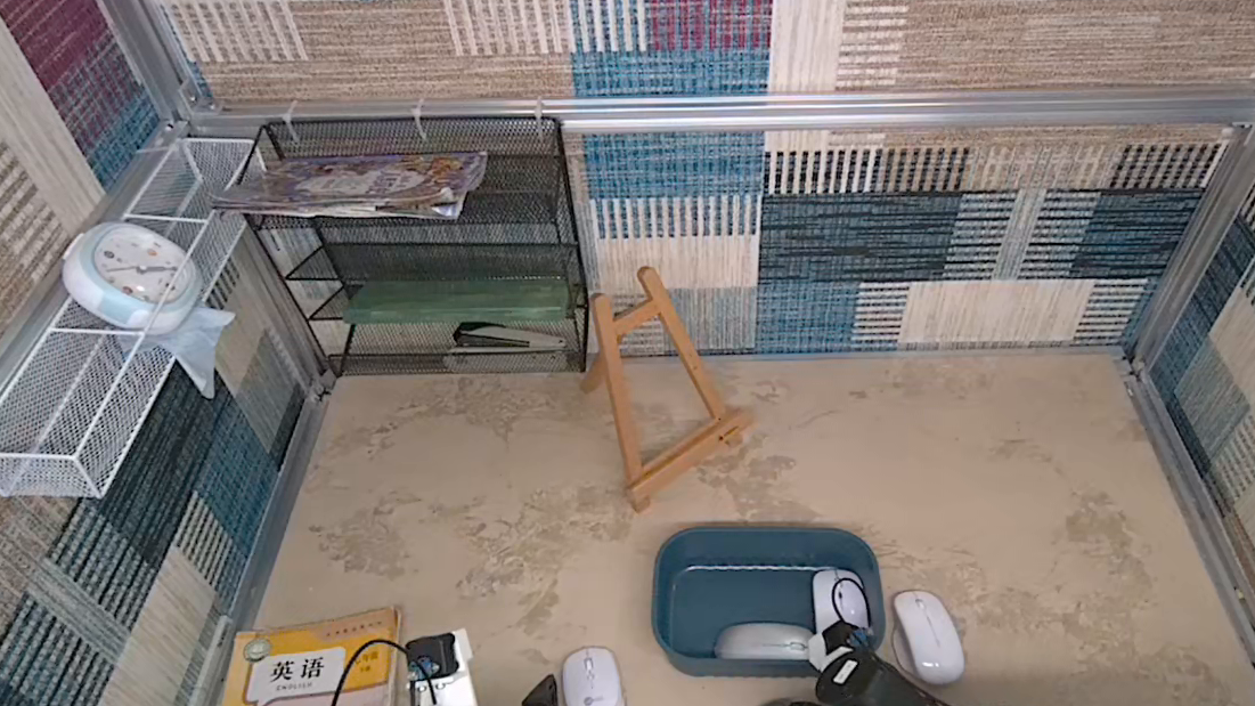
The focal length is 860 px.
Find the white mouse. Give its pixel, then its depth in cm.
(591, 673), 90.9 cm
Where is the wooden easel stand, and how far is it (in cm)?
(642, 484), 103.1 cm
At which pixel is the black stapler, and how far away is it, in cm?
(475, 335), 110.9 cm
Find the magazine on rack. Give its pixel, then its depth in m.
(328, 184), 0.889 m
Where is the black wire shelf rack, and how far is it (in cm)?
(497, 287), 112.3 cm
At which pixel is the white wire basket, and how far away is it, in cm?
(60, 428), 71.0 cm
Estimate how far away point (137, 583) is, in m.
0.87
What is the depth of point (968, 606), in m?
0.98
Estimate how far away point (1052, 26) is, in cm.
90.3
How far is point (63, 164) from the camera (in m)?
0.78
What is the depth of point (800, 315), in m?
1.22
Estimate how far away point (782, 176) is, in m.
1.05
